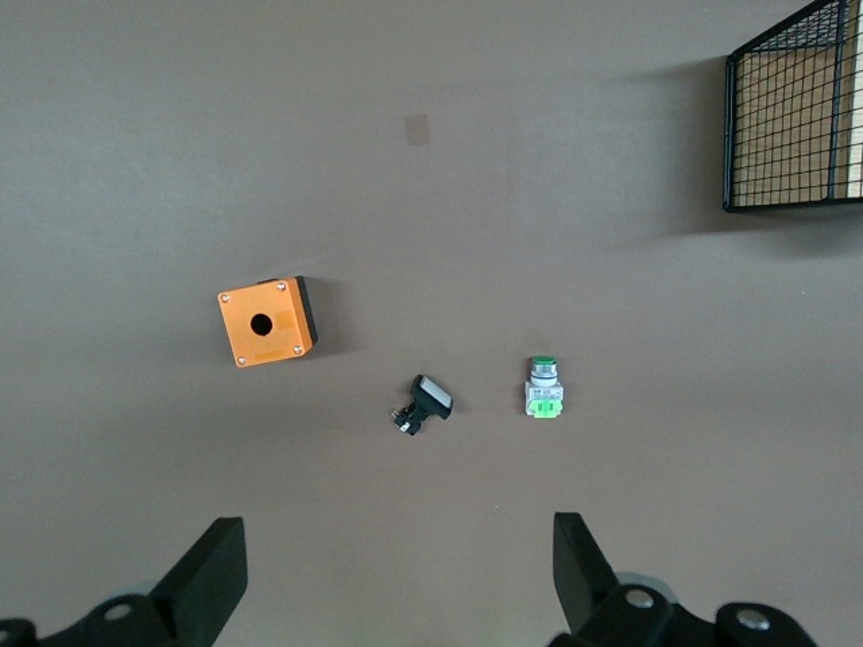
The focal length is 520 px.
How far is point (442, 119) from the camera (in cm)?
53.5
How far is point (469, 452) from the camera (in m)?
0.60
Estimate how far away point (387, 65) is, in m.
0.53
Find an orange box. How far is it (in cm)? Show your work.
Pixel: (267, 316)
Endpoints: (259, 284), (278, 360)
Size in pixels = √((278 - 259)² + (360 - 284)²) = 78 px
Real size ≈ 7.7 cm
Distance from the camera = focal length · real size / size in pixels = 520 · 7.7 / 78 = 51.3 cm
